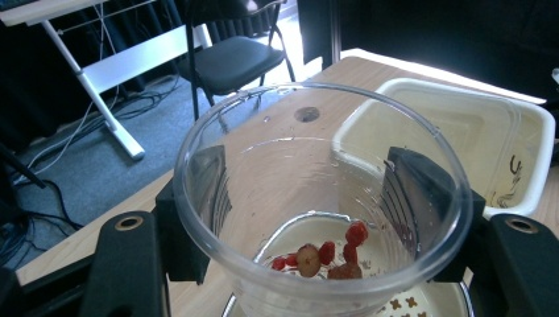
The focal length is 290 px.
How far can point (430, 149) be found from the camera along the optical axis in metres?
0.091

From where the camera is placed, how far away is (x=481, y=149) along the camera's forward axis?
31.0 centimetres

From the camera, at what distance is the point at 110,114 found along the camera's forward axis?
65.13 inches

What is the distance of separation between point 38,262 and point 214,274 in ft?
0.865

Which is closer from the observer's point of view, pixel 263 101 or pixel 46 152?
pixel 263 101

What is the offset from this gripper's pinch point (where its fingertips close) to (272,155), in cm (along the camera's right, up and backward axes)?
(-1.3, 0.9, -2.4)

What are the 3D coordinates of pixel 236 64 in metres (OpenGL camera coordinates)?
(-0.175, 0.385, -1.162)

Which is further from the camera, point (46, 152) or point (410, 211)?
point (46, 152)

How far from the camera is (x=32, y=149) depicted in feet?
5.692

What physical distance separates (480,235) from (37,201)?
6.073ft

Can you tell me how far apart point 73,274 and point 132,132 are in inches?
74.12

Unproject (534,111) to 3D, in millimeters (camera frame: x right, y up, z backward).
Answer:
(233, 43, -260)

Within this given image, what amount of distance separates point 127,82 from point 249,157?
2.166 meters

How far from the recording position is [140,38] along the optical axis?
5.978 feet

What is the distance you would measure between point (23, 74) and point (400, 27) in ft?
6.710

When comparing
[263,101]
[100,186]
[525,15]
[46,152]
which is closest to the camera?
[263,101]

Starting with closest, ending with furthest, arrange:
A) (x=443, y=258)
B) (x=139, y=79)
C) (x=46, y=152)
(x=443, y=258), (x=46, y=152), (x=139, y=79)

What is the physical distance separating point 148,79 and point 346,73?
1862 mm

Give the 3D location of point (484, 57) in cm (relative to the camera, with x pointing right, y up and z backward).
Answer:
(87.1, 43.1, -120.6)

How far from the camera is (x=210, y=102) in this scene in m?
1.091

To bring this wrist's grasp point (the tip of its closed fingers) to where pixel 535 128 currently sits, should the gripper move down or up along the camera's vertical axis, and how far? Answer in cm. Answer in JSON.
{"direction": "up", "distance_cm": 3.5}

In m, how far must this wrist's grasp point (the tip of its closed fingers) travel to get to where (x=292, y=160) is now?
0.030

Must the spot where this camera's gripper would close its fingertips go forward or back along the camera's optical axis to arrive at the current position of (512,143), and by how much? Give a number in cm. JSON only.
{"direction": "forward", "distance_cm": 16.8}

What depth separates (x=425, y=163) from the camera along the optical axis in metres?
0.091

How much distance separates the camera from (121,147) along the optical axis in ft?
5.369

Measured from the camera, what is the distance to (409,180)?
0.315 ft

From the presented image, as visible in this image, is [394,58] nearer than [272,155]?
No
